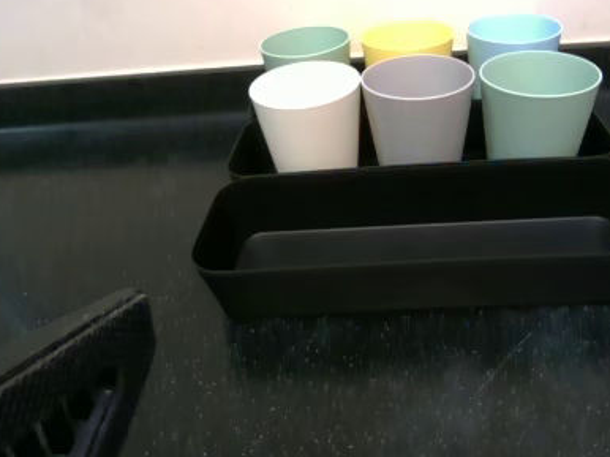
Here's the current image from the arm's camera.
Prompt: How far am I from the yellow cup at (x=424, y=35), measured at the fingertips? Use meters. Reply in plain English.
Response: Straight-line range from the fingertips to the yellow cup at (x=424, y=35): 0.370m.

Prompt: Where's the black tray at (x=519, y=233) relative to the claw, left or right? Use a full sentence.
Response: Aligning the TCP with the black tray at (x=519, y=233) requires a shift to the right.

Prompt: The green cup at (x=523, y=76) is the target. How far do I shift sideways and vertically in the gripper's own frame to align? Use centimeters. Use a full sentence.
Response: The sideways and vertical offset from the gripper's axis to the green cup at (x=523, y=76) is 8.9cm right and 2.6cm down.

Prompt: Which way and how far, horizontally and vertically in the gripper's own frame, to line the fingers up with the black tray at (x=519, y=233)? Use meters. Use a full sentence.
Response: To line the gripper up with the black tray at (x=519, y=233) in its own frame, it should move 0.082m right and 0.108m down.

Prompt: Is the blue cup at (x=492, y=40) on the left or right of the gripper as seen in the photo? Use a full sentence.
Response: The blue cup at (x=492, y=40) lies to the gripper's right.

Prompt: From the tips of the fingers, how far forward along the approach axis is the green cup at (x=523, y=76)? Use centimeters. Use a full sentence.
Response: Counting only the direction the gripper points, the green cup at (x=523, y=76) is ahead of the jaw tips by 28.7cm.

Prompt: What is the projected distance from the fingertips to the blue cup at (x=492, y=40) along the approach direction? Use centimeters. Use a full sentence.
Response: The forward offset of the blue cup at (x=492, y=40) from the gripper's fingertips along the gripper's axis is 32.3cm.

